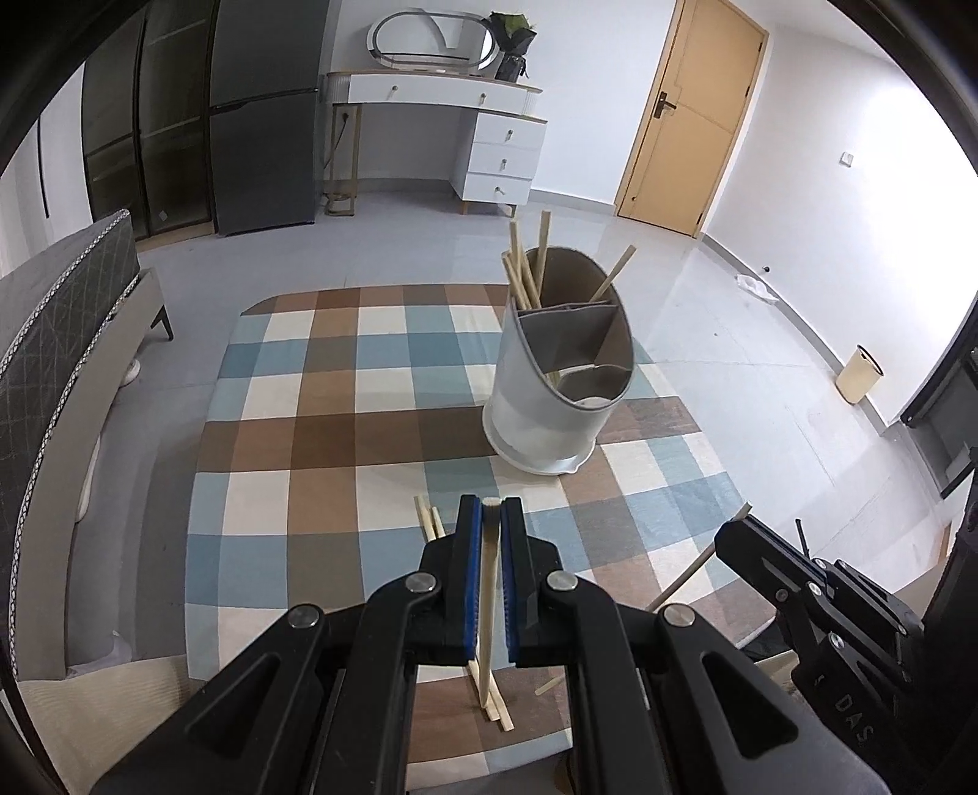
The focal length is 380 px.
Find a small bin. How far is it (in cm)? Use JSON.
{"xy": [544, 426], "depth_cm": 29.7}
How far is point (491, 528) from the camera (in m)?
0.12
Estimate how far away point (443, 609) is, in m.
0.07
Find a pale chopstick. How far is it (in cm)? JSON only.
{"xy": [616, 271], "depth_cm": 29.3}
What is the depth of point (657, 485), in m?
0.37
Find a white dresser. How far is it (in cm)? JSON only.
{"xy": [500, 136], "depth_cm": 137.7}
